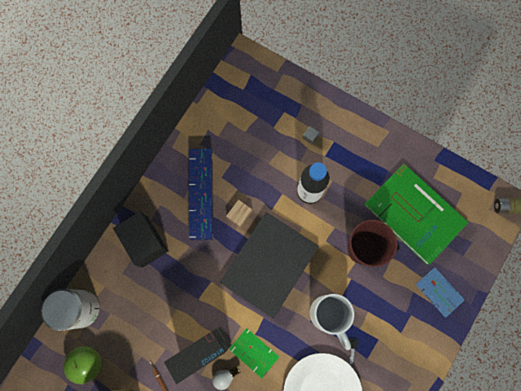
- Pick the farther one: point (45,223) or the block at (239,213).
- point (45,223)
- distance camera the box at (198,355)
- 33.4 inches
- Give me the range from the camera to the bulb at (225,378).
- 38.1 inches
- Camera distance of the cube at (310,135)?
- 42.3 inches
- I'd like the distance from the camera to point (479,168).
- 42.7 inches
